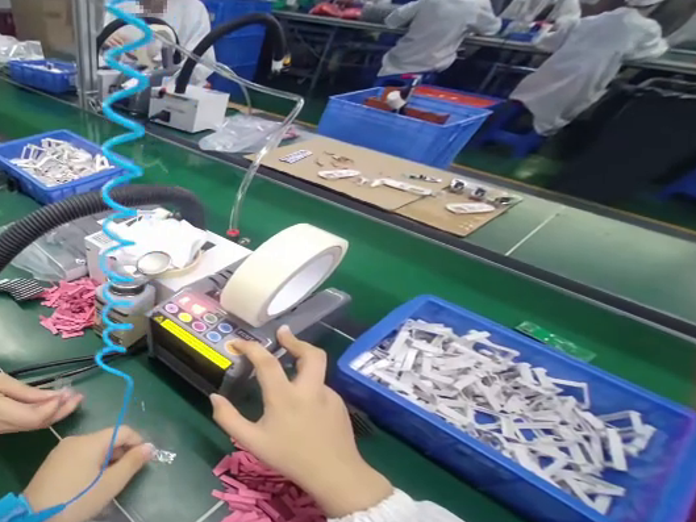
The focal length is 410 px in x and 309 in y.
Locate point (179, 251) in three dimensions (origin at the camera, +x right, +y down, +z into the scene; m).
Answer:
(-0.155, -0.016, 0.396)

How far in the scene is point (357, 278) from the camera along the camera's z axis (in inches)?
26.75

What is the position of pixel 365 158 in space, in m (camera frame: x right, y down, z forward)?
(0.030, -0.318, 1.125)

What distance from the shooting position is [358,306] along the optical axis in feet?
2.056

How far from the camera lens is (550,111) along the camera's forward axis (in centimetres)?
379.4

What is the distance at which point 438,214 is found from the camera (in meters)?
0.943

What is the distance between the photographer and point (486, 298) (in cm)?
74.9

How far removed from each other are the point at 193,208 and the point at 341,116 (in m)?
1.790

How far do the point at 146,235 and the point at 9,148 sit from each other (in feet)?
1.786

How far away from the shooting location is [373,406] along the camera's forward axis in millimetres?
455

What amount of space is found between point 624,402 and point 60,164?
0.874m

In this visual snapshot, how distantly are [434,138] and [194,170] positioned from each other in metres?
1.282

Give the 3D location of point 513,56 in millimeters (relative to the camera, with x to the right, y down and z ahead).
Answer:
(1180, -2215, 4579)

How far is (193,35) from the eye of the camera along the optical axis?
155.9 centimetres

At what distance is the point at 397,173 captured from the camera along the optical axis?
1.078m

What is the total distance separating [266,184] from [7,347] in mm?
650

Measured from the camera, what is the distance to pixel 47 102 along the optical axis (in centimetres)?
111.9

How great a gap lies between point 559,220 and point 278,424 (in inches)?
37.07
